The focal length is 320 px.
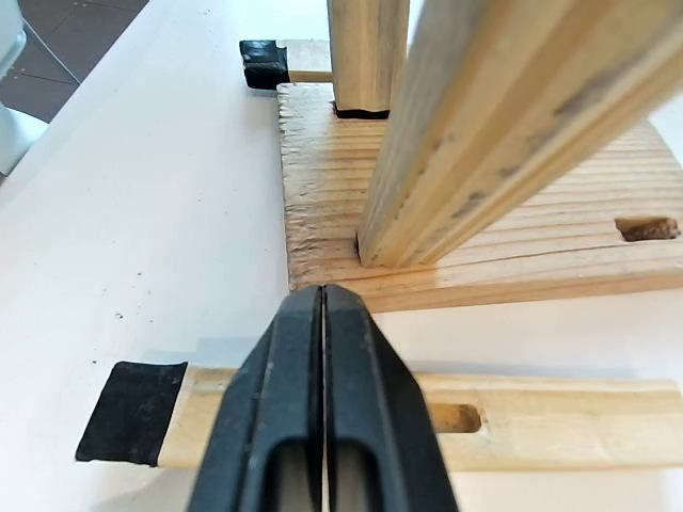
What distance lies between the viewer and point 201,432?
0.342 feet

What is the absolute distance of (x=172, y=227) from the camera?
0.17 meters

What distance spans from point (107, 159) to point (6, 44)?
0.07m

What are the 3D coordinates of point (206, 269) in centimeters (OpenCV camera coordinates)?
(-6.3, -0.2, 15.7)

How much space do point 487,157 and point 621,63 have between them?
0.080 feet

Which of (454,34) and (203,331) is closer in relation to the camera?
(454,34)

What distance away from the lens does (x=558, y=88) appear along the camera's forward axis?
53 millimetres

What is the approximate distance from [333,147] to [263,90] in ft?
0.26

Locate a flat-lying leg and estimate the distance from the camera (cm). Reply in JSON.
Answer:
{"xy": [501, 421], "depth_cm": 11.5}

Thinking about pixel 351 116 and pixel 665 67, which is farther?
pixel 351 116

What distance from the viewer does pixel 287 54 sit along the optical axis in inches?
8.00

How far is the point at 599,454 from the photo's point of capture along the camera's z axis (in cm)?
11.2

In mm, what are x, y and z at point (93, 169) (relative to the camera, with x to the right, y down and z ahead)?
(-134, -58, 179)

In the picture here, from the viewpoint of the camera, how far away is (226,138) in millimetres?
194

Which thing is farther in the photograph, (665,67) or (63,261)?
(63,261)

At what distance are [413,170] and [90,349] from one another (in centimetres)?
14.8

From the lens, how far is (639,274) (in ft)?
0.48

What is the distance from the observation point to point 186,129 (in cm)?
19.5
